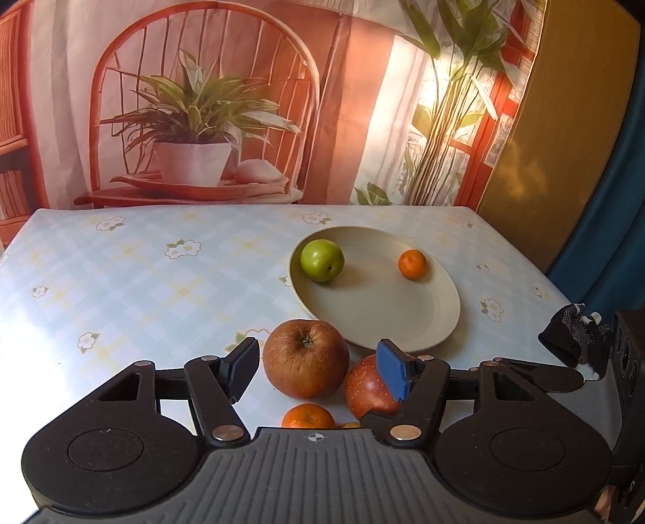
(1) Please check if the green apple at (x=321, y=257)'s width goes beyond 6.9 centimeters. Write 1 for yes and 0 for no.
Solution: 0
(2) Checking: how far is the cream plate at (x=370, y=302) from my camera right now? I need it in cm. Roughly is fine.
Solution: 32 centimeters.
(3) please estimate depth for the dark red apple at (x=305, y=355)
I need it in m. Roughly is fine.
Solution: 0.20 meters.
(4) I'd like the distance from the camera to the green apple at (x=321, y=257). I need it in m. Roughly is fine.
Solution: 0.31 meters.
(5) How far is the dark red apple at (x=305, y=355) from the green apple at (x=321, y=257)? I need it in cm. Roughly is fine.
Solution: 13 centimeters.
